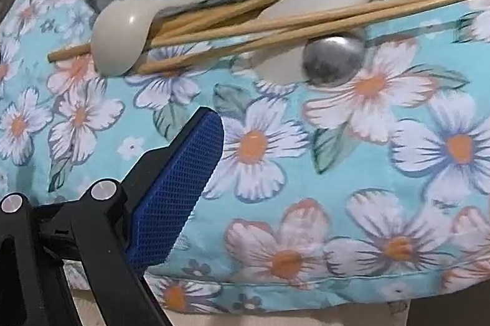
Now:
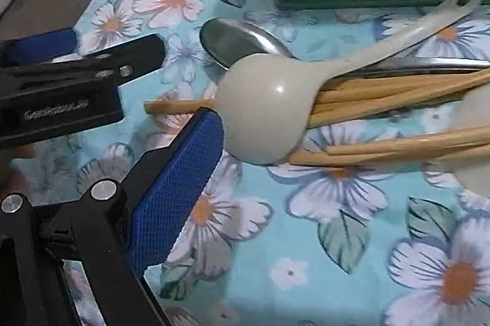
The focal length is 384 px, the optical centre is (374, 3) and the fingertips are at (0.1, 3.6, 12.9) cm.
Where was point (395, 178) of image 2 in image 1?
[208, 73]
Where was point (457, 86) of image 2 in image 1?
[250, 5]
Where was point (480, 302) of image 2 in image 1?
[271, 162]
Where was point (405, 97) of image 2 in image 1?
[215, 17]
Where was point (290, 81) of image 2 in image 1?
[135, 14]
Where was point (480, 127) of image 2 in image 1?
[259, 26]
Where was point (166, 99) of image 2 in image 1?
[62, 49]
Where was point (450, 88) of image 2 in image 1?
[245, 7]
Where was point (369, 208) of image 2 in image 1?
[188, 95]
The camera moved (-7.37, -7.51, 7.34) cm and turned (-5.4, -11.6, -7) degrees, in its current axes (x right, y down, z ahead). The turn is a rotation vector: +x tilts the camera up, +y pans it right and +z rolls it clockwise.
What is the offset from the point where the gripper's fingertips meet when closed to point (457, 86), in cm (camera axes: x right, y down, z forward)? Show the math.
Match in image 1: (250, 5)
Lens distortion: small
Without the rotation = (250, 5) rotated by (5.4, 11.6, 7) degrees = (334, -41)
Disparity in y = -41 - 86 = -127 px
Pixels from centre = -41 - 3 = -44 px
Depth = (focal length · move down - pixels from centre · move ahead) / disparity = (384 · (-7.51) - (-44) · 7.34) / (-127) = (-2883.84 - (-322.96)) / (-127) = -2560.88 / (-127) = 20.2 cm
Right of the camera ≈ 4.5 cm
Down from the camera ≈ 4.5 cm
From the fingertips = (right, down, depth) - fingertips = (4.5, 4.5, 20.2) - (0.1, 3.6, 12.9) = (4.4, 0.9, 7.3) cm
Would the fingertips close on that exact spot? no
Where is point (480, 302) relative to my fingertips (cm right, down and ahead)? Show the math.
Match in image 1: (271, 162)
Lens distortion: too large to triangulate
Depth by eye ≈ 13.1 cm
Right of the camera ≈ 4.9 cm
Down from the camera ≈ 13.7 cm
From the fingertips = (right, down, depth) - fingertips = (4.9, 13.7, 13.1) - (0.1, 3.6, 12.9) = (4.8, 10.1, 0.2) cm
Would the fingertips close on that exact spot? no
